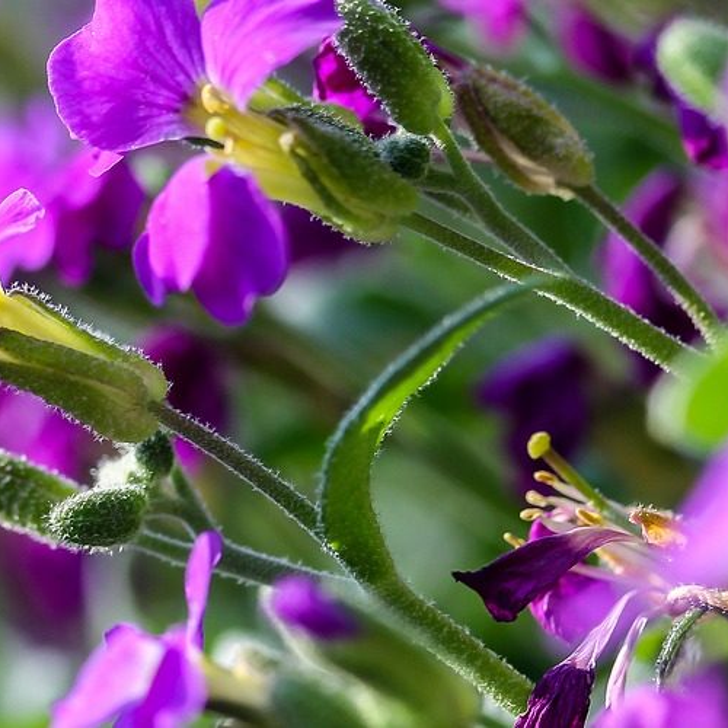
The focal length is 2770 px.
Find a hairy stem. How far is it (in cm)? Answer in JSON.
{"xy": [655, 262], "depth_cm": 15.3}
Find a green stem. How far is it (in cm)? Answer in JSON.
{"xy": [562, 293], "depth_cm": 14.7}
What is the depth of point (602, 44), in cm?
19.6
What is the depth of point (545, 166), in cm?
15.6
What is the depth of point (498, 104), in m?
0.157
